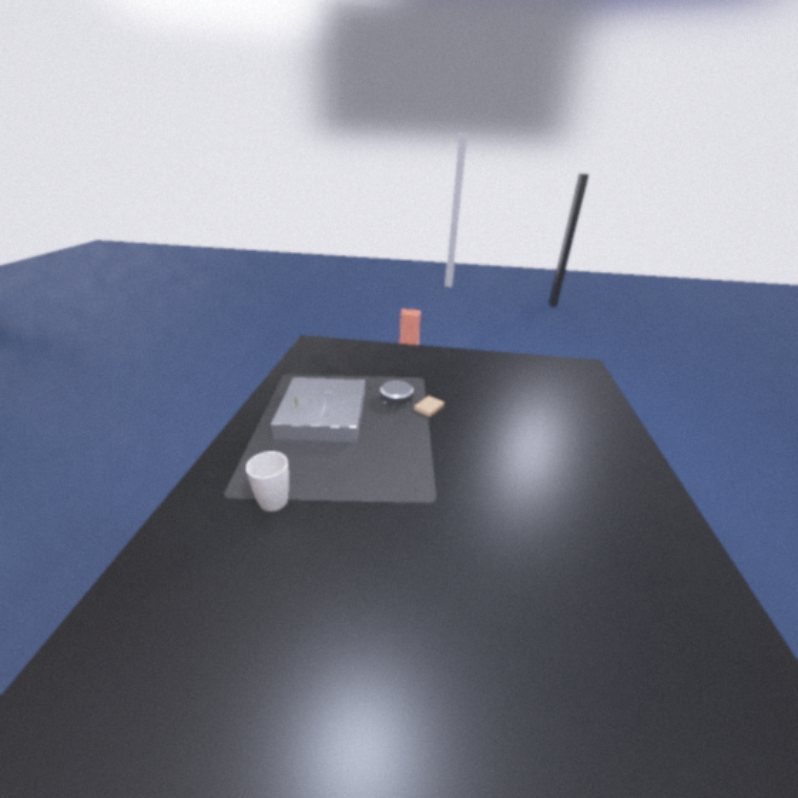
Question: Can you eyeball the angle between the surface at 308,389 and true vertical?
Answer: 90°.

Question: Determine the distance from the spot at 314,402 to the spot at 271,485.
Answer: 12 inches.

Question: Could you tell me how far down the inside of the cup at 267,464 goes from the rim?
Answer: 3 inches.

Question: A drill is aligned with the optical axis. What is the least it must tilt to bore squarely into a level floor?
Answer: 58°.

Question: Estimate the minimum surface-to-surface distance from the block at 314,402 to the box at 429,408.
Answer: 5 inches.

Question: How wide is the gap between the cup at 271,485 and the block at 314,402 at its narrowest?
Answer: 6 inches.

